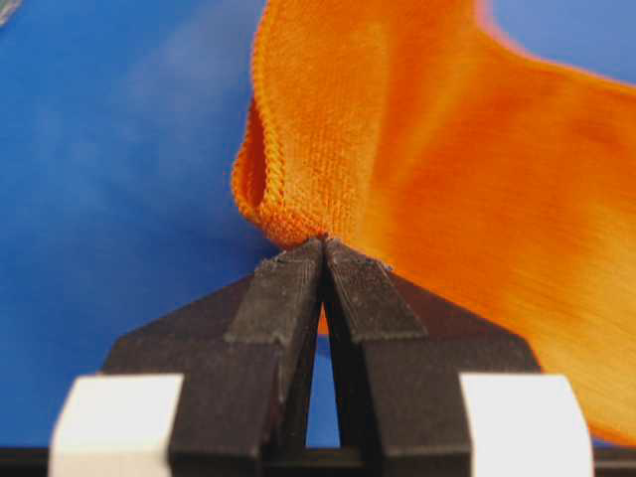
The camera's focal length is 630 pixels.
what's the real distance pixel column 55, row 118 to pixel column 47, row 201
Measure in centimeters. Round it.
4 cm

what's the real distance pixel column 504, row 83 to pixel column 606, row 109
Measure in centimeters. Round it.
4 cm

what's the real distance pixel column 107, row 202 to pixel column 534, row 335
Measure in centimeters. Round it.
19 cm

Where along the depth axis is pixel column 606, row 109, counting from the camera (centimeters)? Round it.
25 cm

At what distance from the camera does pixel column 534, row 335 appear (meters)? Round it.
0.10 m

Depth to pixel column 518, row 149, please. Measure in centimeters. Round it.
24 cm

